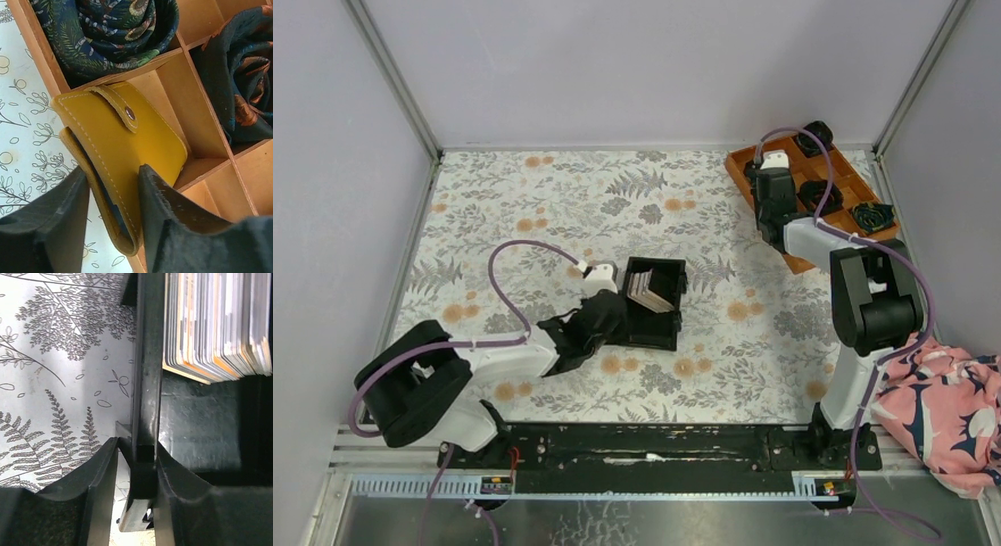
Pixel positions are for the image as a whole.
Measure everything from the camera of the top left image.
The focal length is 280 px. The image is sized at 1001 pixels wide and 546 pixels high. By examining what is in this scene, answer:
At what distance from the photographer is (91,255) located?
0.681 feet

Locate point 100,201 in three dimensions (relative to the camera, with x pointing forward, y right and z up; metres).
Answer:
(0.126, -0.017, -0.030)

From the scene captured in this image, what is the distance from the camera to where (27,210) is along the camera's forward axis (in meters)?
0.082

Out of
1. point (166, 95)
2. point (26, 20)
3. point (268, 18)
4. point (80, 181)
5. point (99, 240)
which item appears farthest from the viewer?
point (166, 95)

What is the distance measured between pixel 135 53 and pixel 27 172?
0.112 metres

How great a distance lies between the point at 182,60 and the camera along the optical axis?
0.193m

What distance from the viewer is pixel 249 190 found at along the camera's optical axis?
0.836 feet

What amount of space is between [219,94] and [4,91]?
148mm

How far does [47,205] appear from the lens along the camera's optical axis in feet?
0.282

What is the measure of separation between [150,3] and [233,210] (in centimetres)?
16.2

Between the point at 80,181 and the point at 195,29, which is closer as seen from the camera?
the point at 80,181

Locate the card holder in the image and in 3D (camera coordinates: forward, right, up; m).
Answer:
(124,139), at (0.146, -0.007, -0.002)

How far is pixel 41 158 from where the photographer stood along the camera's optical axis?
7.82 inches

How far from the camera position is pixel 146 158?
154 millimetres

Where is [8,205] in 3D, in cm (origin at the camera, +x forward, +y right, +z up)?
(18.9, -9.1, -4.9)

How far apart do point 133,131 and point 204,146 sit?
8.0 cm

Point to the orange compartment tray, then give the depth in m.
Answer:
[225,164], 0.195 m

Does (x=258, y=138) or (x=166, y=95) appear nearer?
(x=258, y=138)

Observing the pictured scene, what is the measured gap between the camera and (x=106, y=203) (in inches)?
4.97
